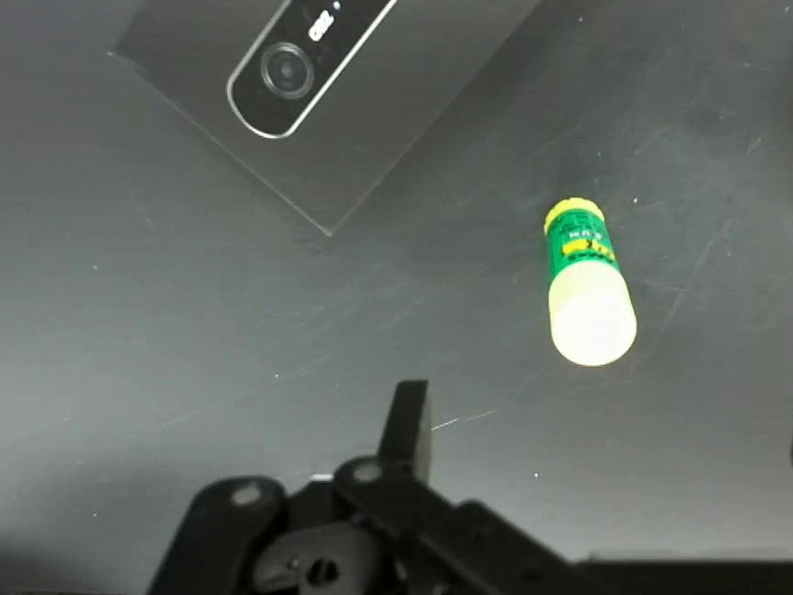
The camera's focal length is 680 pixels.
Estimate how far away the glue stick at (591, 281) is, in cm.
26.1
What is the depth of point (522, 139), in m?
0.328
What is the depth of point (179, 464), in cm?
43.5
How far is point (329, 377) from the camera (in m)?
0.399
